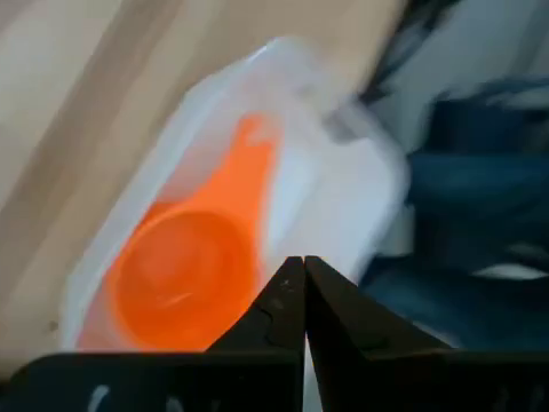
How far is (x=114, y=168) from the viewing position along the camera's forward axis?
0.22 meters

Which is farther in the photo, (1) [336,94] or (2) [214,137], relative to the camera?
(1) [336,94]

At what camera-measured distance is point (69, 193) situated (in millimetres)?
207

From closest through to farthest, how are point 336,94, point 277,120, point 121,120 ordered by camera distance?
1. point 121,120
2. point 277,120
3. point 336,94

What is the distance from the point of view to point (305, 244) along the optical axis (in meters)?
0.32

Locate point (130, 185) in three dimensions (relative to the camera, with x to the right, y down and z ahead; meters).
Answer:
(-0.088, -0.012, 0.225)

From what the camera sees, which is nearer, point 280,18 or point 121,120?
point 121,120

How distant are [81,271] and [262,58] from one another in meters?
0.18

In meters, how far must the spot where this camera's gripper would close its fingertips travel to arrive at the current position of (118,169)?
0.15

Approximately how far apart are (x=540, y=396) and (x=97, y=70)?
0.23 meters

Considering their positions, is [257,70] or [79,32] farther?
[257,70]

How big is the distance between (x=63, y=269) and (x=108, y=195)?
5.0 centimetres

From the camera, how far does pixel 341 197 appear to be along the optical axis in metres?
0.33

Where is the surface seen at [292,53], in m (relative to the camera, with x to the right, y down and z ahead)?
(0.013, -0.113, 0.274)

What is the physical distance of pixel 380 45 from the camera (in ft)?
1.06

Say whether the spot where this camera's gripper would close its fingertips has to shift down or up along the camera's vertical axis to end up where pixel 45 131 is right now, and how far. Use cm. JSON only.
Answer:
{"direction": "up", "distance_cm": 6.0}

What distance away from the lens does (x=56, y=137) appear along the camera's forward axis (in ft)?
0.65

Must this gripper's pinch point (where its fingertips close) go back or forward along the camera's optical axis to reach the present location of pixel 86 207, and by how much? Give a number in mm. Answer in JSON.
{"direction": "forward", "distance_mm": 103}

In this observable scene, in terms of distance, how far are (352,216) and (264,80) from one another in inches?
5.87

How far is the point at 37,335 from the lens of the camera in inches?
8.27

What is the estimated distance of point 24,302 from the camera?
8.01 inches

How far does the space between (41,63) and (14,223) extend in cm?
8.5

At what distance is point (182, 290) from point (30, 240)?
0.09 m

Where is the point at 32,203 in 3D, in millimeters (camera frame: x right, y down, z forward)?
(-131, -2, 197)

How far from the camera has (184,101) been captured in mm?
234

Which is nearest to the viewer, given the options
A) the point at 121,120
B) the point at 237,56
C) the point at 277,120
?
the point at 121,120

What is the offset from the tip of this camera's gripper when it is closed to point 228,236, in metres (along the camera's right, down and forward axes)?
(-0.036, -0.002, 0.108)
